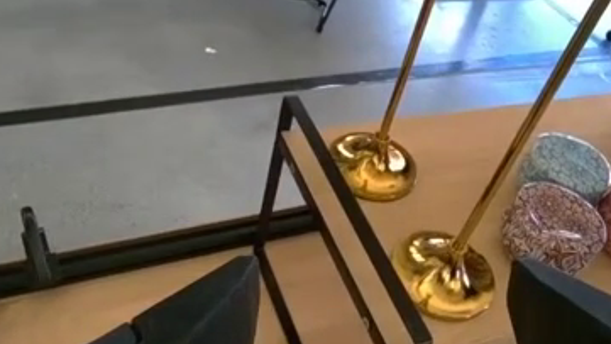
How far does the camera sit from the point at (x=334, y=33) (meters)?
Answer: The point at (x=334, y=33) appears at a camera distance of 2.46 m.
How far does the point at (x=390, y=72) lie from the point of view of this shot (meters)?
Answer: The depth of the point at (x=390, y=72) is 2.31 m.
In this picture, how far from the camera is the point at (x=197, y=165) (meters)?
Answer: The distance between the camera and the point at (x=197, y=165) comes out to 1.76 m.
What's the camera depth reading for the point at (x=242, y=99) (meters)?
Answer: The image puts the point at (x=242, y=99) at a depth of 2.02 m.
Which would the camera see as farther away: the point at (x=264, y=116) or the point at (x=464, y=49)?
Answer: Between the point at (x=264, y=116) and the point at (x=464, y=49), the one lying at greater depth is the point at (x=464, y=49).
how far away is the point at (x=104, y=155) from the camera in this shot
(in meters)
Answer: The point at (x=104, y=155) is at a depth of 1.72 m.
